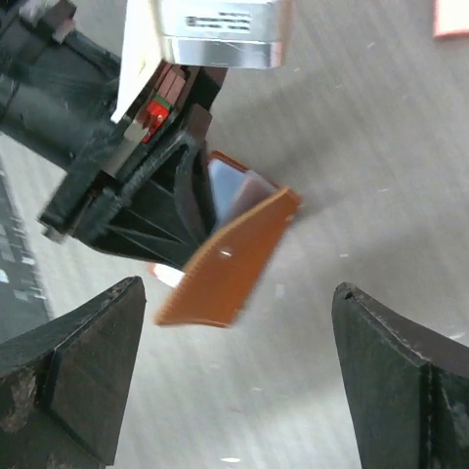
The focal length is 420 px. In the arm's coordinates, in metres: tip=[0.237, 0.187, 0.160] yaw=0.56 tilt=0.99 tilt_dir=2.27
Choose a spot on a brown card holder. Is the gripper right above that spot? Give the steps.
Brown card holder: pixel (225, 266)
Where the gripper would land: (285, 285)
Offset right in the picture ≈ -0.026 m
Offset up in the picture ≈ 0.011 m
Picture right, in the arm's axes = (cos(yaw), sin(yaw)) = (cos(0.56), sin(0.56)) = (0.847, 0.531)
Picture up, in the arm's axes = (-sin(yaw), cos(yaw)) = (-0.531, 0.847)
Move = offset right × picture right + offset up × picture up = -0.026 × (0.847, 0.531) + 0.011 × (-0.531, 0.847) = (-0.028, -0.004) m
New position = tip + move = (0.237, 0.187) + (-0.028, -0.004) = (0.209, 0.183) m
Distance to move = √((-0.028)² + (-0.004)²) = 0.028 m
Lined up (within 0.02 m)? 0.028 ≥ 0.02, so no
